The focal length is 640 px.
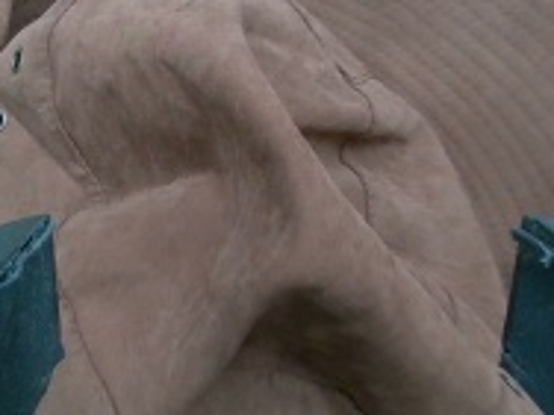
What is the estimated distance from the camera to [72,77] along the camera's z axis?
188 millimetres

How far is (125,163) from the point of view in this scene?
0.623 feet

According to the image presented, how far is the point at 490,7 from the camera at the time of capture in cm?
28.1

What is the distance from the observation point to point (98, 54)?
0.598 ft

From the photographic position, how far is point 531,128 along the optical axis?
0.899 feet

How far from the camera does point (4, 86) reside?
0.197m

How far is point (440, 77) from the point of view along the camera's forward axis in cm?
28.6

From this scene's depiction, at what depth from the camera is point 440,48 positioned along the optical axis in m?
0.287
